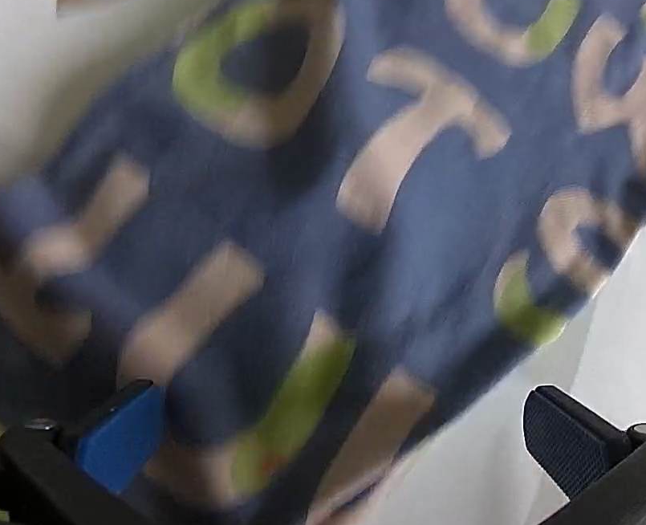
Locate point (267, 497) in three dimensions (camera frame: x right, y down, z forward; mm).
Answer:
(-15, 64, 155)

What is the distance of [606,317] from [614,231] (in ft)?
0.110

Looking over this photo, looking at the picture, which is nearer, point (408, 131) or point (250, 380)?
point (250, 380)

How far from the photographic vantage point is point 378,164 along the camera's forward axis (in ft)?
0.636

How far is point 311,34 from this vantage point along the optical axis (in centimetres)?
21.3

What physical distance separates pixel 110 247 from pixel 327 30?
0.112 m

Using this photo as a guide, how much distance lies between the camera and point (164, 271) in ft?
0.576

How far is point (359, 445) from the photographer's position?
0.163m

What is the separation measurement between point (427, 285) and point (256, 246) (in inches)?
2.12

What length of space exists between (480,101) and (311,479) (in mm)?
146

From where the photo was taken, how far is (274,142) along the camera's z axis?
0.195 m

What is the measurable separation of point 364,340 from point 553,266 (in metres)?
0.073

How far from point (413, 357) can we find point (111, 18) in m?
0.188

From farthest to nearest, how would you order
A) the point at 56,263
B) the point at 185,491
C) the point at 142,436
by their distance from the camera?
the point at 56,263, the point at 185,491, the point at 142,436

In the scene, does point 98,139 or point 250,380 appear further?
point 98,139

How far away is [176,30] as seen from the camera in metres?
0.233

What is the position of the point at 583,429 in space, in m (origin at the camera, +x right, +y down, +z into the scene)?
(0.054, 0.035, 0.113)

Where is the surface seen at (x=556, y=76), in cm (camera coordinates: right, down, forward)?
(9.6, -7.7, 22.6)

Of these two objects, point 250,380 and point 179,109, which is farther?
point 179,109

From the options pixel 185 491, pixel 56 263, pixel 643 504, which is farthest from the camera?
pixel 56 263

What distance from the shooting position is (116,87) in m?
0.202

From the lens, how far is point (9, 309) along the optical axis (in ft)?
0.552

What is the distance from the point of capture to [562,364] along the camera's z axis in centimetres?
18.5
